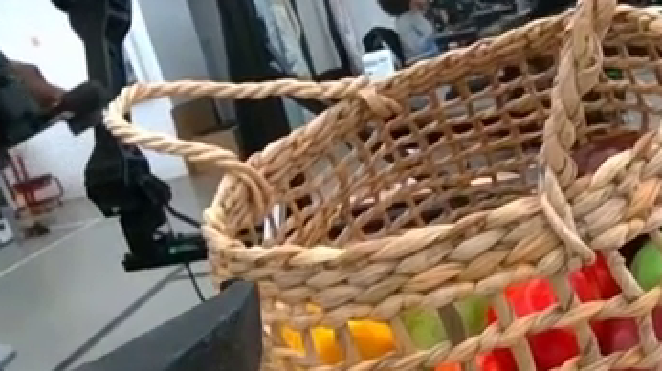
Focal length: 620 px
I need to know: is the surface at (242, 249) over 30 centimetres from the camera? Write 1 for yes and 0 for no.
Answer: 0
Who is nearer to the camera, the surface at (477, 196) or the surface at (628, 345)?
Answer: The surface at (628, 345)
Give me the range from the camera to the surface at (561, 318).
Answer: Around 18.7 centimetres
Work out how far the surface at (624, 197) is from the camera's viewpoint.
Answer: Around 17.9 centimetres
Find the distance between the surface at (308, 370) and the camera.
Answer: Around 23.8 centimetres
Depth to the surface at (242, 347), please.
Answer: Around 9.5 centimetres
